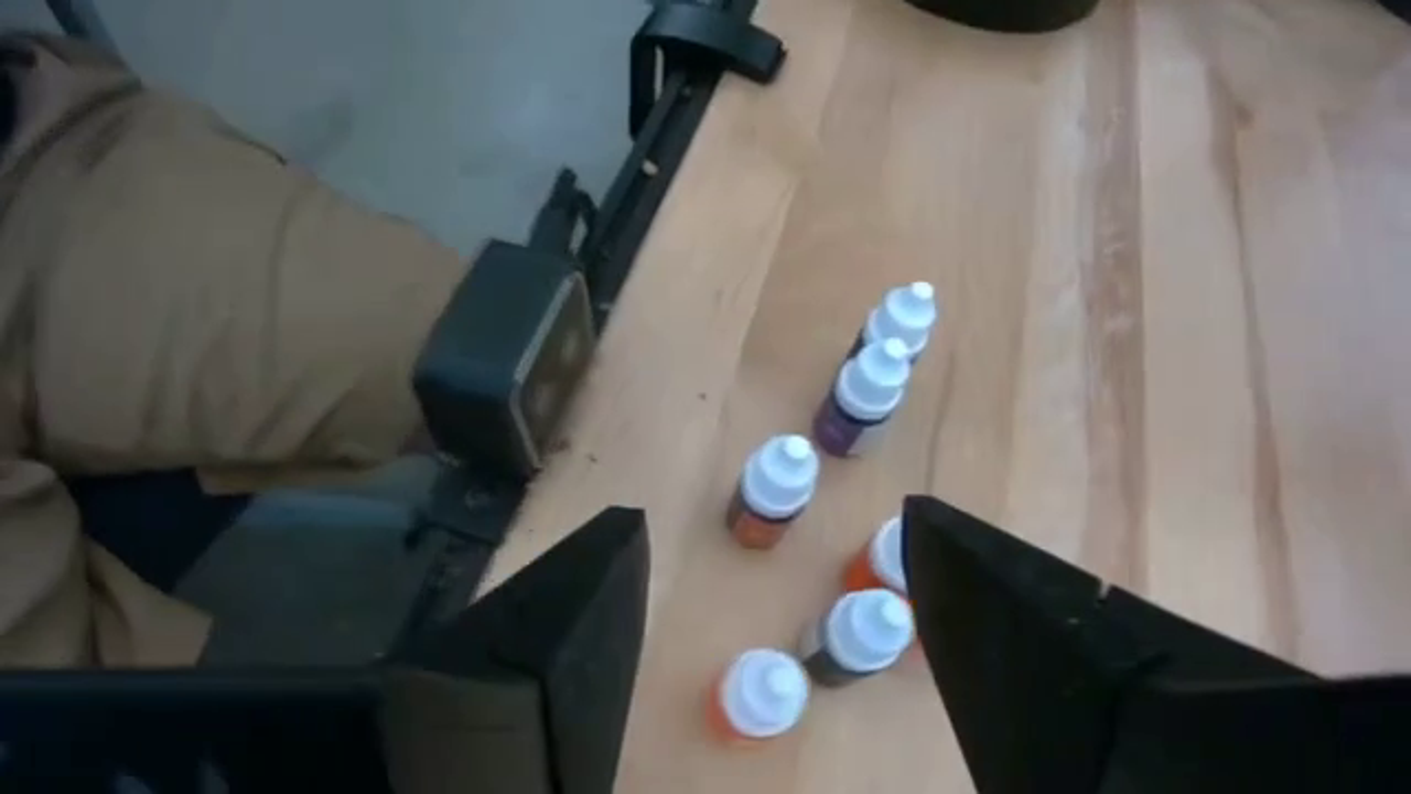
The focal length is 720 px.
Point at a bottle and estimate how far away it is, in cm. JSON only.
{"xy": [772, 495], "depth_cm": 17.4}
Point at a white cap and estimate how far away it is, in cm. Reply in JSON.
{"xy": [766, 680], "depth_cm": 14.6}
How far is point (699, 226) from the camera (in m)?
0.26
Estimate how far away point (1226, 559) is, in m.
0.22
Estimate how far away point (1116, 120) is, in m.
0.32
